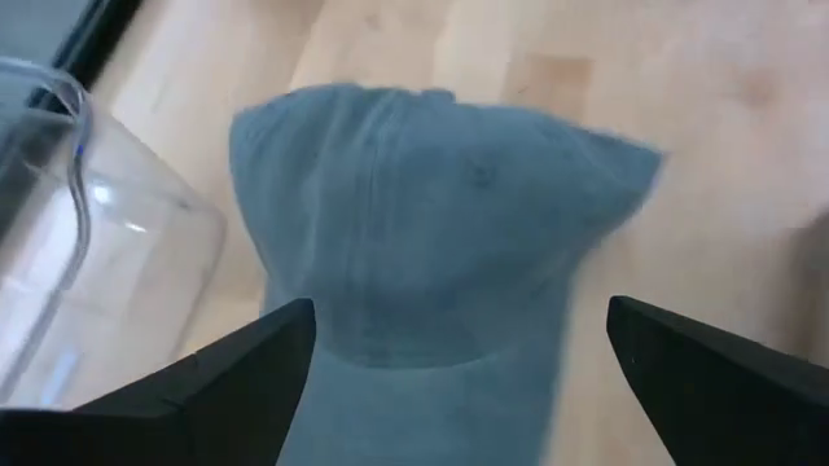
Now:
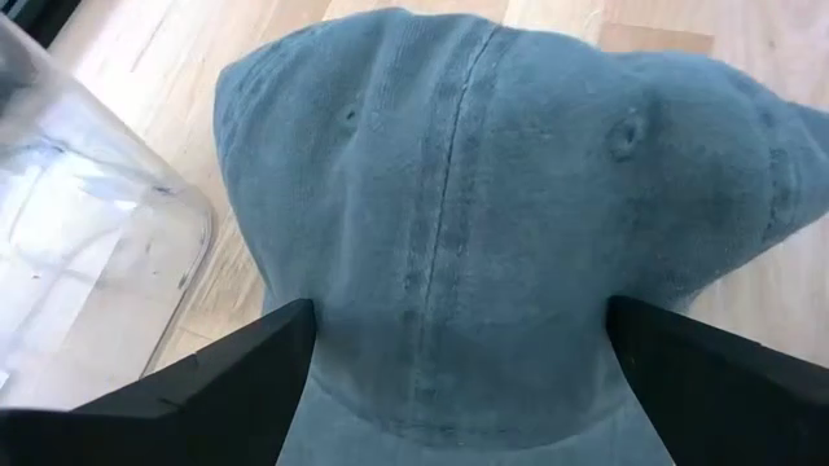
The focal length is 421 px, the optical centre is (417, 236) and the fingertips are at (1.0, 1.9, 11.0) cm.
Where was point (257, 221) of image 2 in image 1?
[257, 224]
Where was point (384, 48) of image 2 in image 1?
[337, 111]
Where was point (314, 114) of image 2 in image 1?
[293, 153]
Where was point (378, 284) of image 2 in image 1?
[331, 264]
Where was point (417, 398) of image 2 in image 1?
[362, 337]
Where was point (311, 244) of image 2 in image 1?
[291, 240]
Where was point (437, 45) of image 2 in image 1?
[368, 112]
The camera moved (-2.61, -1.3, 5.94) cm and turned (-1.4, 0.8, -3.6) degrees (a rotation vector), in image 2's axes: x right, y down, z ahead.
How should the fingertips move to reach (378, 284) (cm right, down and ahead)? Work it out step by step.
In image 1: (331, 264)
Lens distortion: small
Corrected for the turn = (331, 264) rotated by (1.4, -0.8, 3.6) degrees = (324, 248)
Parallax in x = 324 - 378 = -54 px
Pixels from centre = 324 - 417 = -93 px
Depth = (focal length · move right - pixels from centre · move ahead) / parallax = (421 · (-2.61) - (-93) · 5.94) / (-54) = (-1098.81 - (-552.42)) / (-54) = -546.39 / (-54) = 10.1 cm
Right of the camera = (x - centre x) · depth / focal length = (378 - 417) · 10.1 / 421 = -0.9 cm
Down from the camera = (y - centre y) · depth / focal length = (284 - 236) · 10.1 / 421 = 1.2 cm
From the fingertips = (right, down, depth) - fingertips = (-0.9, 1.2, 10.1) - (1.0, 1.9, 11.0) = (-1.9, -0.7, -0.9) cm
Would the fingertips close on that exact spot? maybe
